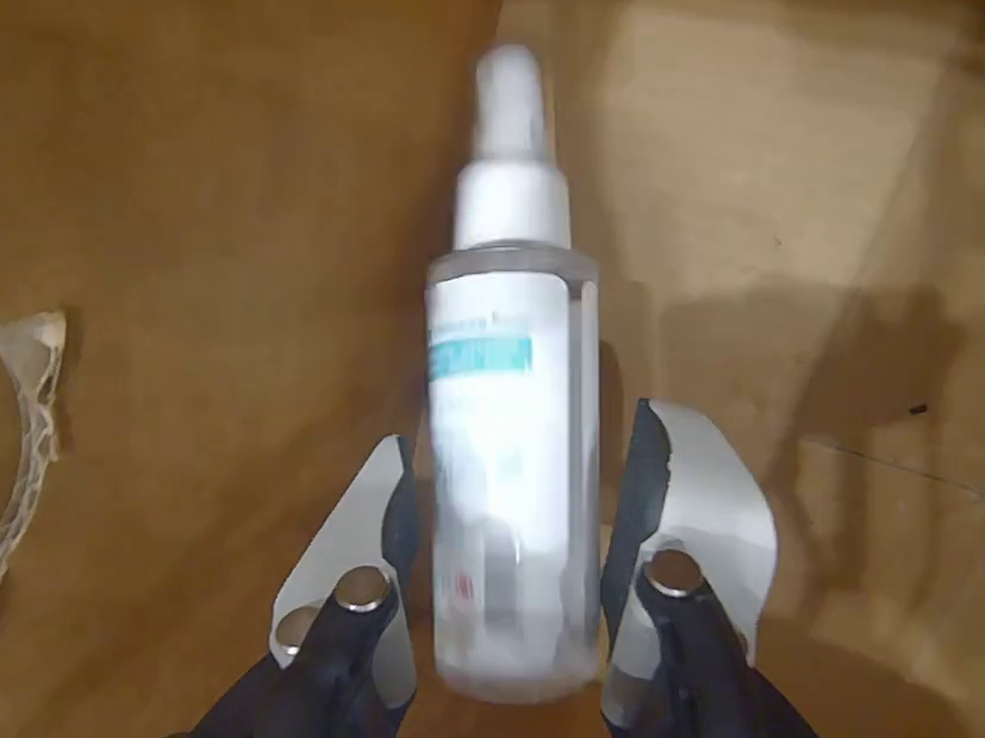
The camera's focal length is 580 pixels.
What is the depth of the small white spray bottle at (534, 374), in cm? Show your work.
True span ≈ 3.2 cm
Edges: (428, 375), (598, 374)
Apparent span = √((598 − 428)² + (375 − 374)²) = 170 px
Distance from the camera = focal length × true span ÷ apparent span = 580 × 3.2 ÷ 170 = 10.9 cm
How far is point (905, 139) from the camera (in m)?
0.131
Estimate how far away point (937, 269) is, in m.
0.136
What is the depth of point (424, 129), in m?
0.134
